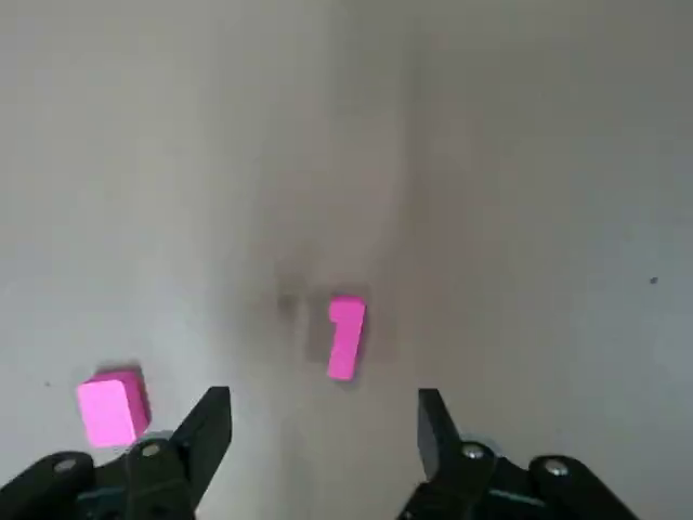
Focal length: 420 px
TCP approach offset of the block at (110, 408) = 3.7 cm
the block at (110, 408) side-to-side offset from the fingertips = Left 10.5 cm
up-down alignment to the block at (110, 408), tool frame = Down 2.2 cm
